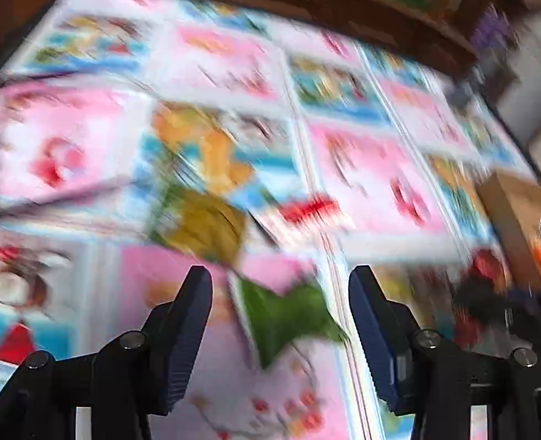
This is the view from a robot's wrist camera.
<question>What's the range from the camera to point x=43, y=70?</question>
<answer>25 centimeters</answer>
<question>What's the distance to point x=448, y=213 from the camera position?</question>
<answer>31 centimeters</answer>
<question>Is it the case that point x=509, y=20 lies farther from the camera than point x=240, y=423?</question>
<answer>yes</answer>
